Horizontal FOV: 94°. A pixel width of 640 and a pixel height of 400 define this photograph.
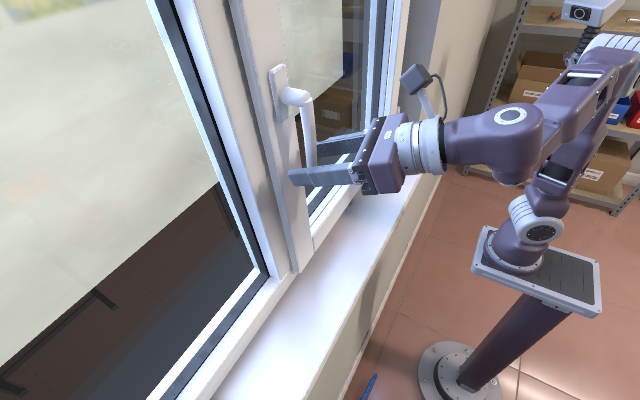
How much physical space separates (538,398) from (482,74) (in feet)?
6.80

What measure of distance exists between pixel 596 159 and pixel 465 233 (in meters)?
0.94

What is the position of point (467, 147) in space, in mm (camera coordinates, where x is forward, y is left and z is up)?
(313, -156, 55)

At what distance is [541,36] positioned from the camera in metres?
1.94

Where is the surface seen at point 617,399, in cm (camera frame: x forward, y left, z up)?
(131.6, -131.7, -88.3)

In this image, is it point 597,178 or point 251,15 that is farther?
point 597,178

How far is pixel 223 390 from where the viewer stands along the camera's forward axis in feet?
1.76

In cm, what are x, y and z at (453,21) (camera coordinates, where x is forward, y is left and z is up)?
(90.9, -40.8, 54.6)

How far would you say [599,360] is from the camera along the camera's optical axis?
1.43m

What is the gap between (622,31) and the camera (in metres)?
1.46

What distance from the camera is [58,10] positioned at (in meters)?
1.43

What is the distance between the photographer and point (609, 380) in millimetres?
1367

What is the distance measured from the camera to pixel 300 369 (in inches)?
21.75

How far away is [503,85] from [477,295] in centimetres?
154.5

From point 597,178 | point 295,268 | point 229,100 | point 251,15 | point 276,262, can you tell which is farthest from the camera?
point 597,178

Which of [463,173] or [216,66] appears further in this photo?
[463,173]

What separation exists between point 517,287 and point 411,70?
2.100ft

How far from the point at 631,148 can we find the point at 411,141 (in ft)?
8.93

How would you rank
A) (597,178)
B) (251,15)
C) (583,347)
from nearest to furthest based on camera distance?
(251,15) < (583,347) < (597,178)

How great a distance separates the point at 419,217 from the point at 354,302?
148.8cm

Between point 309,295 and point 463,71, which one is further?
point 463,71

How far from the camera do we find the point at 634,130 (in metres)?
1.70

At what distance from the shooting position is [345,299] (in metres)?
0.64
